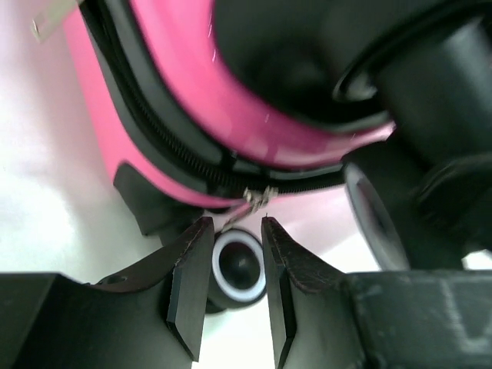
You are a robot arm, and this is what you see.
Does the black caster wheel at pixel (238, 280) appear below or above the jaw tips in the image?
Below
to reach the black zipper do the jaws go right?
No
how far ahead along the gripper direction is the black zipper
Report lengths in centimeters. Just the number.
4.9
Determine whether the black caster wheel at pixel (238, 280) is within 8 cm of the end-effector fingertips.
Yes
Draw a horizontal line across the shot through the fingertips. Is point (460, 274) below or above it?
Below
